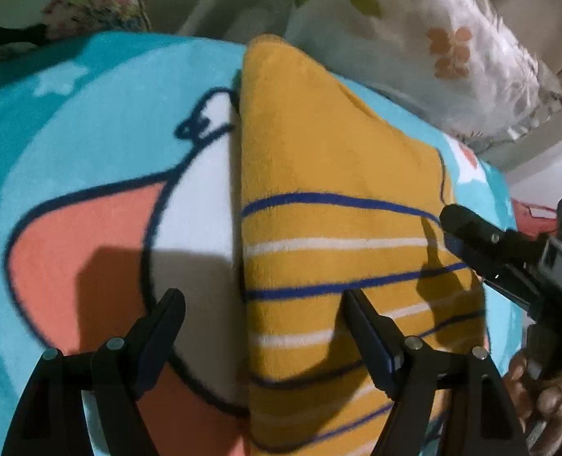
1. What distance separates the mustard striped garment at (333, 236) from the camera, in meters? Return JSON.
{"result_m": 0.114}
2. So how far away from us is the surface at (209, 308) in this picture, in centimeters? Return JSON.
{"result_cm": 13.0}
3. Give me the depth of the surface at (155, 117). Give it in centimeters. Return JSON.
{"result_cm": 14.9}
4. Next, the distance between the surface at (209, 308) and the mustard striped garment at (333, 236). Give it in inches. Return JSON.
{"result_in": 3.1}
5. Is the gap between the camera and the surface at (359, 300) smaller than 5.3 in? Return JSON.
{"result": true}
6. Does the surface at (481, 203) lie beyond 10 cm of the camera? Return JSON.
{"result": true}
